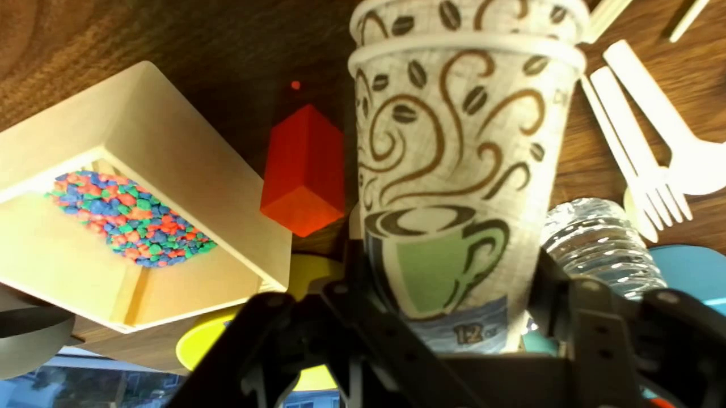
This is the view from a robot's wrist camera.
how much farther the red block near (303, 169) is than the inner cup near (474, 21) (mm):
77
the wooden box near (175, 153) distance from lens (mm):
189
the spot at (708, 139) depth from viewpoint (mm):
251
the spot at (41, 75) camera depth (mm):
201
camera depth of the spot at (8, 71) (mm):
198
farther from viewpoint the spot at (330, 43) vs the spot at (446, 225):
spot at (330, 43)
